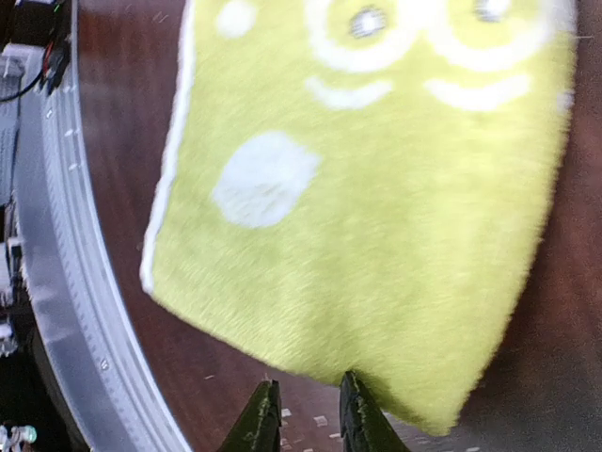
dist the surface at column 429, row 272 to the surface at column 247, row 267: 63 mm
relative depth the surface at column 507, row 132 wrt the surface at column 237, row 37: -44 mm
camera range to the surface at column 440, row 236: 80 mm
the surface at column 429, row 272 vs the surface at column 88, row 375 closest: The surface at column 429, row 272
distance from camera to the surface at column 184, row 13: 132 mm
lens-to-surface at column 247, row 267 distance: 114 mm
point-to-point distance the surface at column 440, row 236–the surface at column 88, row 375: 405 mm
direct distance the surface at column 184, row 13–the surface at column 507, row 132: 156 mm
